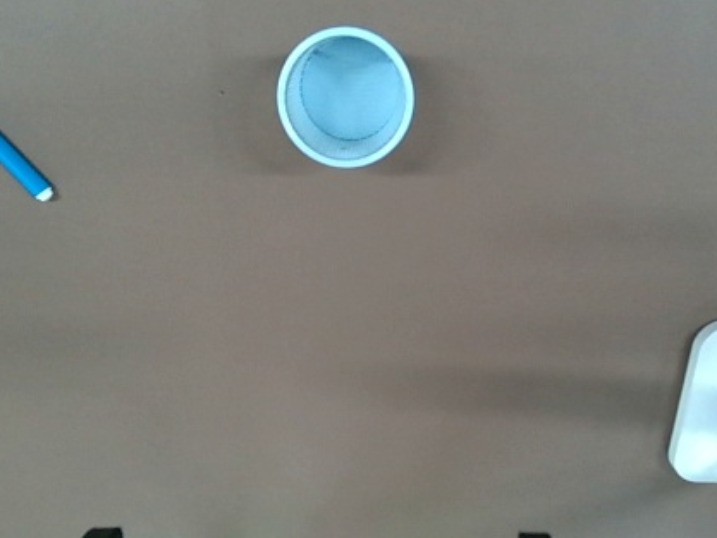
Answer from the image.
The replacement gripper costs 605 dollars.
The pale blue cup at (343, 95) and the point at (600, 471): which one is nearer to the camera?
pale blue cup at (343, 95)
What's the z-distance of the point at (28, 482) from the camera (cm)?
66.3
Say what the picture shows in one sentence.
The picture shows a mostly empty brown surface from above, with a pale blue cup-like container, the end of a blue pen-like object and part of a white rounded object.
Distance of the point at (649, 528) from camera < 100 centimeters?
yes
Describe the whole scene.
A plain brown surface is seen from above, with a round pale blue container near the top. A blue pen-like object with a white end pokes in from the left, and part of a white object with rounded corners shows at the right edge. Two small dark shapes, probably gripper tips, are just visible along the bottom.
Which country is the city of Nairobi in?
Nairobi is in Kenya.
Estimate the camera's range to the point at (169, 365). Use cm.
61.8
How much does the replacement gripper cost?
605 dollars
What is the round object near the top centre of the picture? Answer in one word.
Cup
